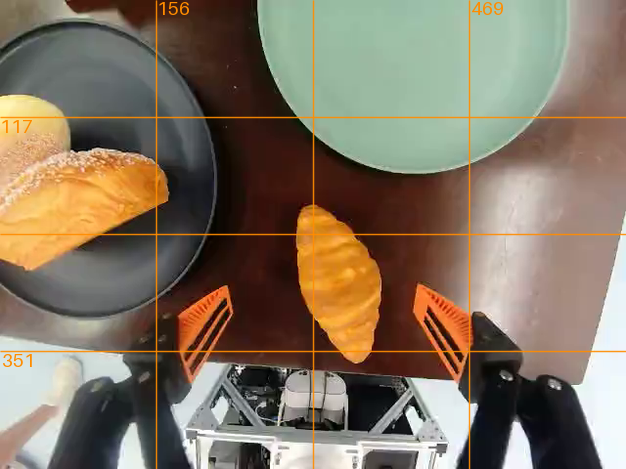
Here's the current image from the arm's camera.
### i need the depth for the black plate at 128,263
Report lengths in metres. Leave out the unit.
0.218

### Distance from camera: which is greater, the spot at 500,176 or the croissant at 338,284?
spot at 500,176

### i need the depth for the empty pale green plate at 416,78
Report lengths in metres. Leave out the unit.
0.200

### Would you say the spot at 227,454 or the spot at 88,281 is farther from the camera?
spot at 227,454

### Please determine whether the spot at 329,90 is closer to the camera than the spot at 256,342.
yes

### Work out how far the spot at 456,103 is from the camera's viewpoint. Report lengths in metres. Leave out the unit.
0.202

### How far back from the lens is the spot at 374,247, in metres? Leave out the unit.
0.224

